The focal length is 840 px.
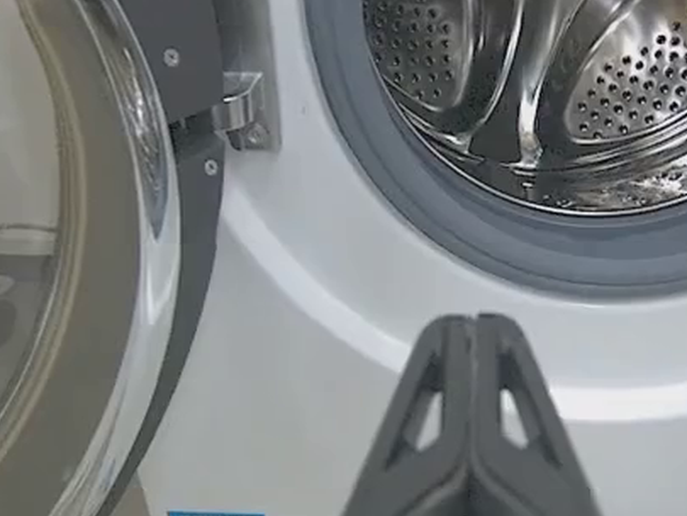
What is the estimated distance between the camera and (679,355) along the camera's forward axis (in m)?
0.490

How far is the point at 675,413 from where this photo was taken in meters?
0.493

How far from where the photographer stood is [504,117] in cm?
80.5

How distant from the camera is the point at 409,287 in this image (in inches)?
19.54

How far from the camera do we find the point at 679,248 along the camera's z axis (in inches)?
18.20

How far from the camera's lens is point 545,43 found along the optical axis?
2.470 feet

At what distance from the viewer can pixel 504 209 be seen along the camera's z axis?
48.6cm

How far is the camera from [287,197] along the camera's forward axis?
0.479m
